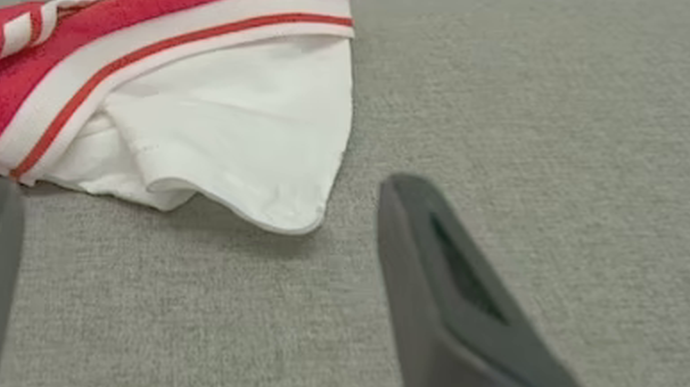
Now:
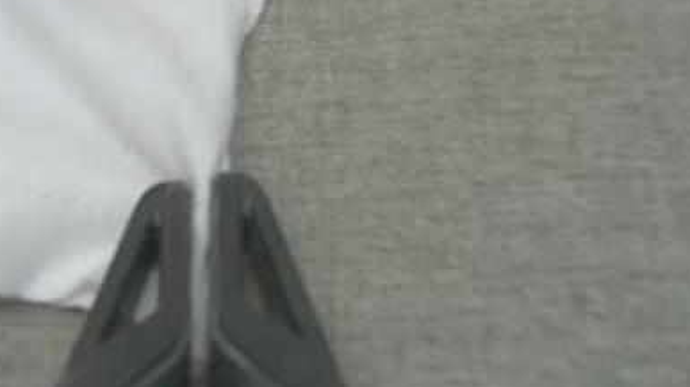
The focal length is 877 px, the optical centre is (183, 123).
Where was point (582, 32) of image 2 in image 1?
[136, 383]
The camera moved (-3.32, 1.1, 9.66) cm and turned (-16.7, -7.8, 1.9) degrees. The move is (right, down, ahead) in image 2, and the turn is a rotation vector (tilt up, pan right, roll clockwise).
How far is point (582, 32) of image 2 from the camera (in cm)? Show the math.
Match in image 1: (136, 383)
Lens distortion: small
Without the rotation = (136, 383) rotated by (16.7, 7.8, -1.9) degrees = (260, 120)
Disparity in x = 260 - 582 = -322 px
Pixels from centre = 260 - 183 = 77 px
Depth = (focal length · move right - pixels from centre · move ahead) / disparity = (877 · (-3.32) - 77 · 9.66) / (-322) = (-2911.64 - 743.82) / (-322) = -3655.46 / (-322) = 11.4 cm
